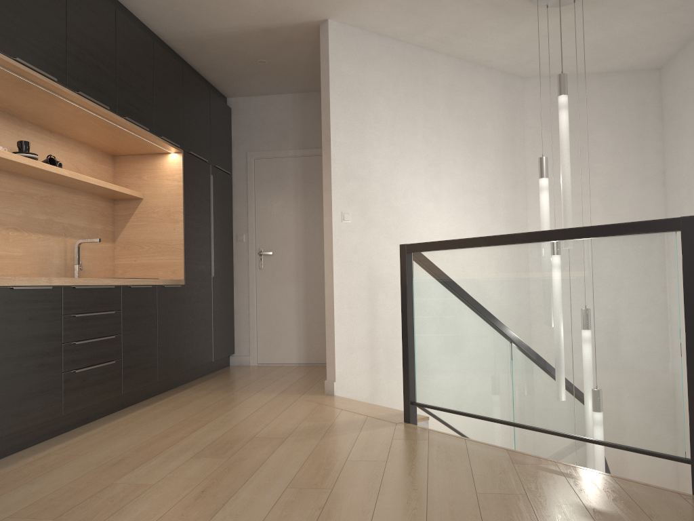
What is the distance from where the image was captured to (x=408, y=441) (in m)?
2.96

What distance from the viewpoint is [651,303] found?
2304mm

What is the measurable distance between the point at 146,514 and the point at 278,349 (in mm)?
3856

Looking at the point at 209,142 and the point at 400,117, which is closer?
the point at 400,117

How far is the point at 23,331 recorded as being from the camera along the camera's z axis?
291cm

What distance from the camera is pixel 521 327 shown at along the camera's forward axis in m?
2.78

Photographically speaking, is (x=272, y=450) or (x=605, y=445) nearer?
(x=605, y=445)

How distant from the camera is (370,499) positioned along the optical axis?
218cm

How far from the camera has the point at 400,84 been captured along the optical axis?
15.6ft

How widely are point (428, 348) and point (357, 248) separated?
1331 millimetres

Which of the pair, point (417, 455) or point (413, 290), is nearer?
point (417, 455)

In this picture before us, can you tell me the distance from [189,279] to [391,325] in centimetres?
170

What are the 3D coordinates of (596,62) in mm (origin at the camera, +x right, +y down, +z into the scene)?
(2205, -1755, 5320)

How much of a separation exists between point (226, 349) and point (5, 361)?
3033 millimetres

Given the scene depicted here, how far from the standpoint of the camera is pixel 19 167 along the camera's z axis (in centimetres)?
355

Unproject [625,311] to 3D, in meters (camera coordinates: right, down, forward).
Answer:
(1.11, 0.20, 2.38)

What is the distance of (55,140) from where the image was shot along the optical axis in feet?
13.7

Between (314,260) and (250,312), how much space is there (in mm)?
825

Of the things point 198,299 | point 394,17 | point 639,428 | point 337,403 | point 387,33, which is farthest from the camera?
point 198,299

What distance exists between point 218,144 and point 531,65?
2.95 meters

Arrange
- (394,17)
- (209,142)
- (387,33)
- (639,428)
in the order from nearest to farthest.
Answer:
(639,428) < (394,17) < (387,33) < (209,142)

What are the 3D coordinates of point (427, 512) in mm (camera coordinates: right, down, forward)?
(273, 857, 2045)

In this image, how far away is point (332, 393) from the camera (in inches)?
167
